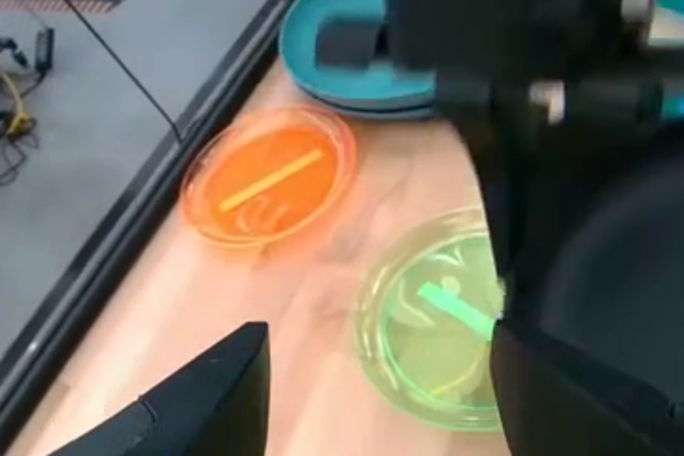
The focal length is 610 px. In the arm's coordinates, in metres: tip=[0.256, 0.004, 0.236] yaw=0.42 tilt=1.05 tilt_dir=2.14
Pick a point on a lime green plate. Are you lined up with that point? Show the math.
Lime green plate: at (439, 318)
Going straight down, the gripper lands: below the picture
Offset right in the picture ≈ -0.001 m
Offset up in the picture ≈ 0.160 m
Picture right, in the arm's axes = (cos(yaw), sin(yaw)) = (cos(0.42), sin(0.42)) = (0.913, 0.408)
Picture up, in the arm's axes = (-sin(yaw), cos(yaw)) = (-0.408, 0.913)
Move = offset right · picture right + offset up · picture up = -0.001 · (0.913, 0.408) + 0.160 · (-0.408, 0.913) = (-0.066, 0.146) m
Goal = tip + move = (0.256, 0.004) + (-0.066, 0.146) = (0.190, 0.150) m
Distance to move = √((-0.066)² + 0.146²) = 0.160 m
Lined up (within 0.02 m)? 0.160 ≥ 0.02, so no
